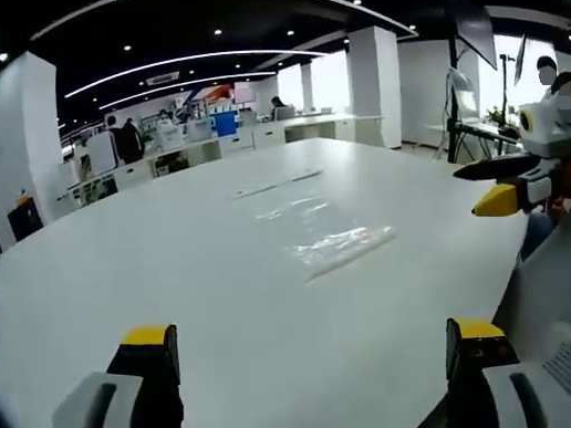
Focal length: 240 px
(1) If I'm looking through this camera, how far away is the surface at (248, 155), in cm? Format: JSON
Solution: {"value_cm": 116.6}
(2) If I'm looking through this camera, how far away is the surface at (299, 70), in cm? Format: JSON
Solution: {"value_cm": 608.4}
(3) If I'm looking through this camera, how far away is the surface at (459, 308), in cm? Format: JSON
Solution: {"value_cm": 19.7}
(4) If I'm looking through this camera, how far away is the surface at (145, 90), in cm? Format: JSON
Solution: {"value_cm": 504.9}
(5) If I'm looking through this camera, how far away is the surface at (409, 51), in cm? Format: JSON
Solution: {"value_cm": 375.3}
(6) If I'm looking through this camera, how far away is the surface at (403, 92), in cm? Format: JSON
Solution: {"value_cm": 428.1}
